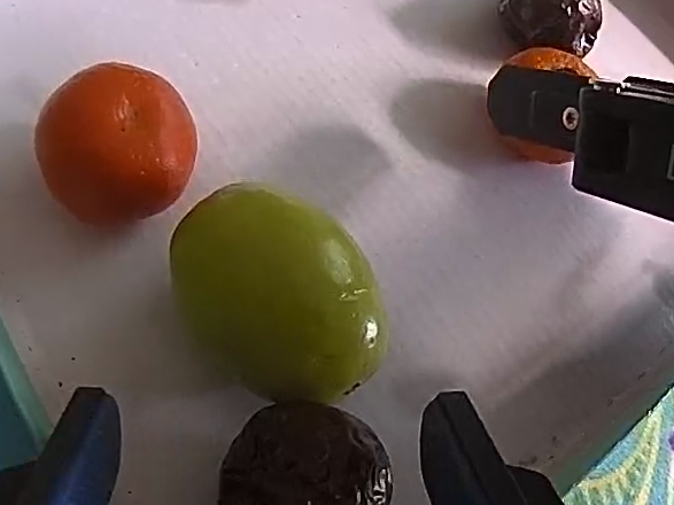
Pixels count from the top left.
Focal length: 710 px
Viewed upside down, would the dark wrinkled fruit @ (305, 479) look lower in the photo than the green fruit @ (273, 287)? no
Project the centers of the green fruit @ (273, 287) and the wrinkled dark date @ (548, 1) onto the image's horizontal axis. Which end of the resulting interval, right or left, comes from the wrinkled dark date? right
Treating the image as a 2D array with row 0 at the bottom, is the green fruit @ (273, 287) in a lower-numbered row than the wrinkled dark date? yes
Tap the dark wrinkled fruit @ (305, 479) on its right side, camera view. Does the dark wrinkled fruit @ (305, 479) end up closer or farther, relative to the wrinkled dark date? farther
